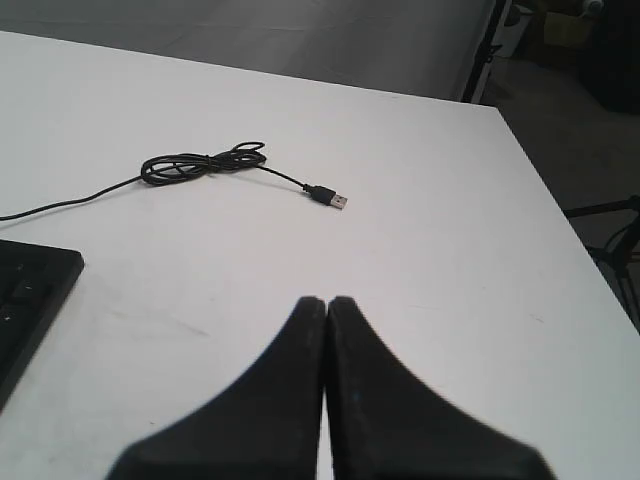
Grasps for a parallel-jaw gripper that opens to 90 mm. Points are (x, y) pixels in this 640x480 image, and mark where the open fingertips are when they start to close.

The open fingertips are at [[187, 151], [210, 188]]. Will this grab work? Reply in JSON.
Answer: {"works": true}

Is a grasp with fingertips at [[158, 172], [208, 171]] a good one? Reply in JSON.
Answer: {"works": false, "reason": "too_narrow"}

